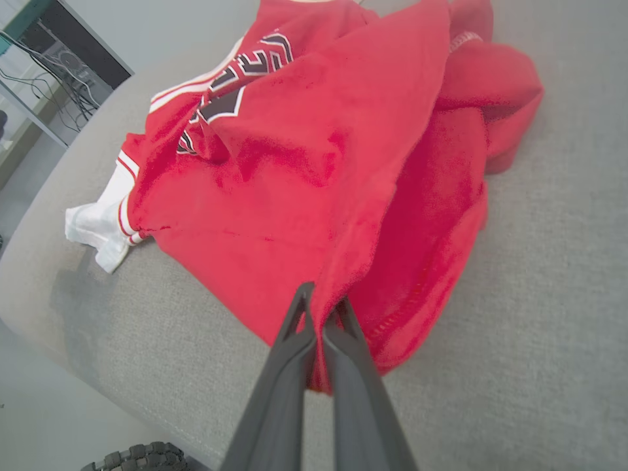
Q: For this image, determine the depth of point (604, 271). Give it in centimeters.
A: Close to 14.2 cm.
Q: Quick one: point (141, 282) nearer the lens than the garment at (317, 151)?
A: No.
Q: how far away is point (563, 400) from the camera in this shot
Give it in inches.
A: 5.1 in, roughly.
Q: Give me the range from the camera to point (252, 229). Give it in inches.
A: It's 8.7 in away.
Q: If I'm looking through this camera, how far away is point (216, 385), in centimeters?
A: 21.4 cm or so.
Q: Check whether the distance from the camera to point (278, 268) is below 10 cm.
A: No.
